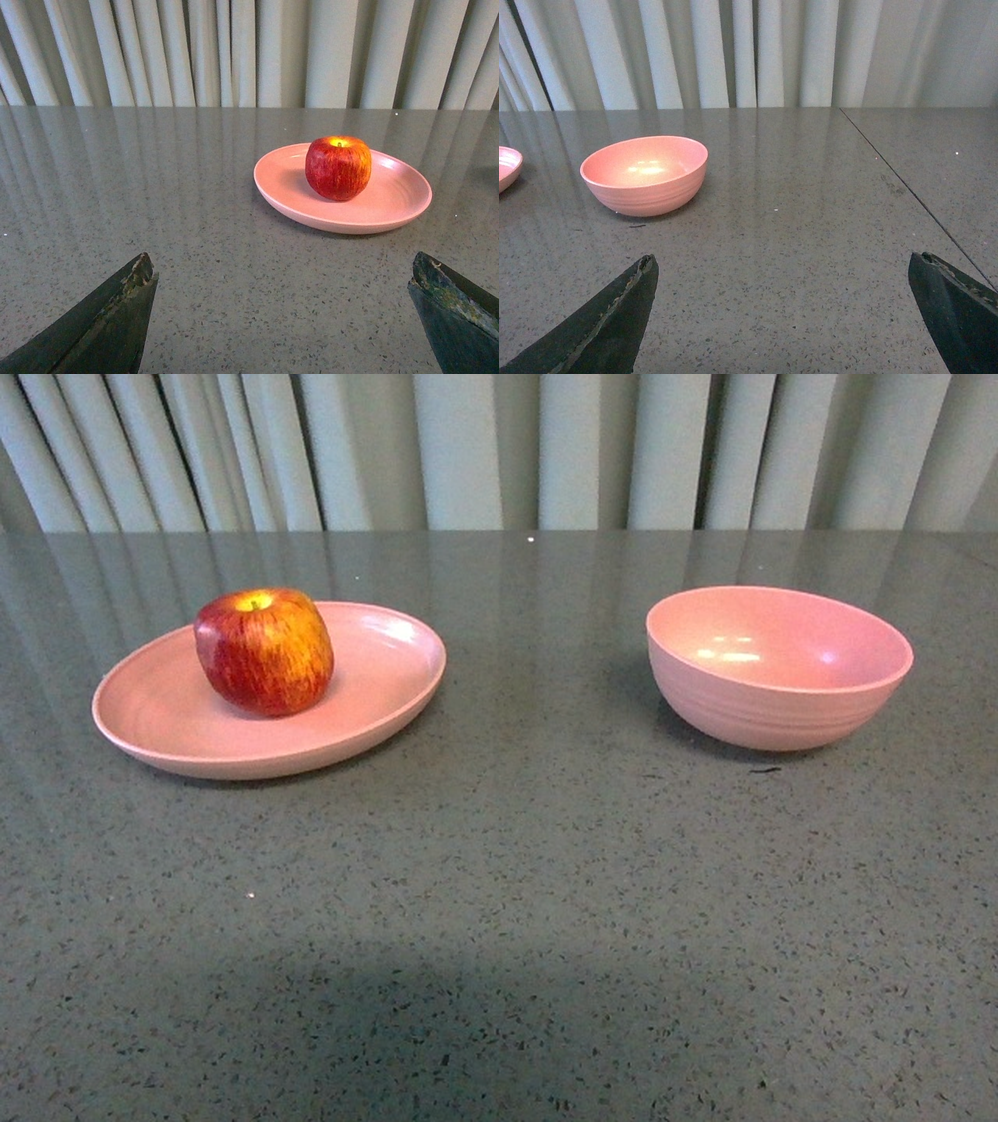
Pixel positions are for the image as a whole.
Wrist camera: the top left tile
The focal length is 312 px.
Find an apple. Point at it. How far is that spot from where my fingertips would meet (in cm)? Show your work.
Where the fingertips would meet: pixel (276, 256), depth ≈ 10.2 cm
Apple: pixel (337, 167), depth ≈ 31.3 cm
Ahead = object depth − fingertip depth = 31.3 − 10.2 = 21.1 cm
Right of the fingertips ≈ 7.9 cm
Down from the fingertips ≈ -4.6 cm
Distance = √(ahead² + right² + down²) = √(21.1² + 7.9² + (-4.6)²) = 23.0 cm
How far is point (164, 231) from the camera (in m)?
0.31
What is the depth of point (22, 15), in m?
0.62
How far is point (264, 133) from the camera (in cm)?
56.9
